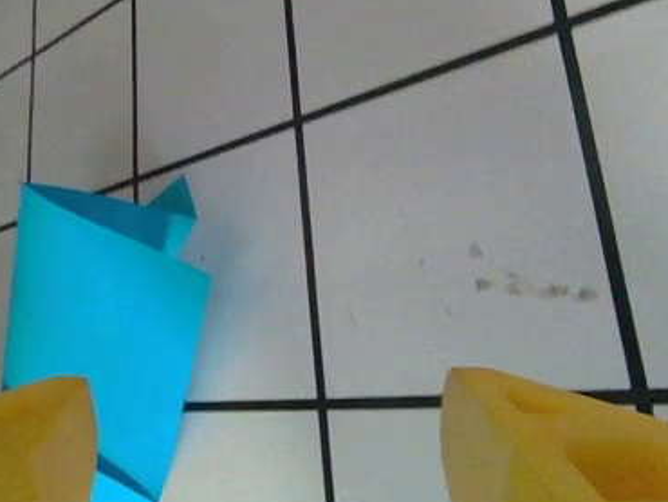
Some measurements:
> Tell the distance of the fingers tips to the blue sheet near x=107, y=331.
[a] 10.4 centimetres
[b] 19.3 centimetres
b
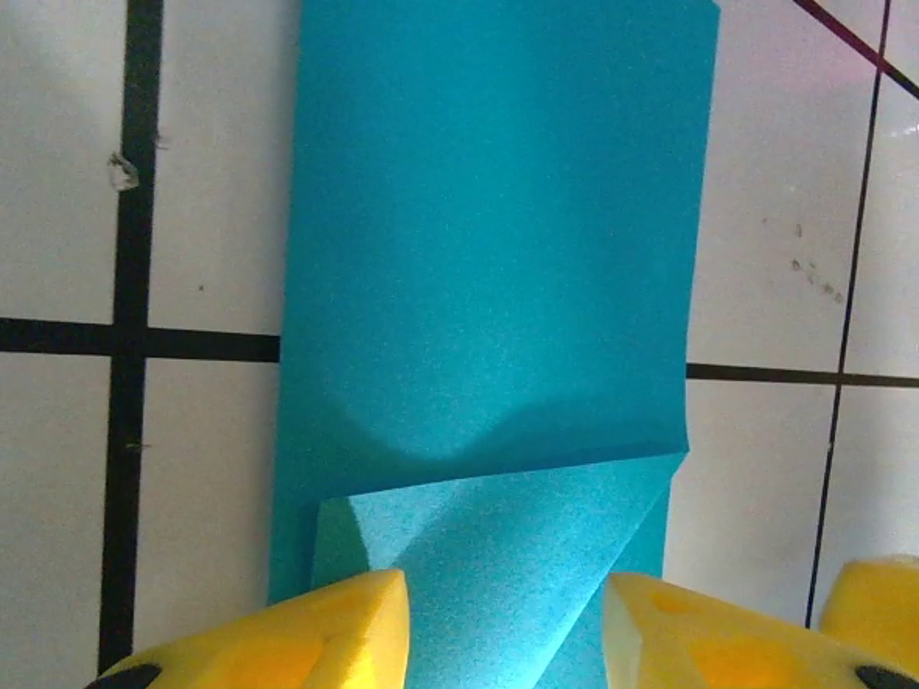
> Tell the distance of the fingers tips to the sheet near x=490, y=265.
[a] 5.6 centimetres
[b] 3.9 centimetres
a
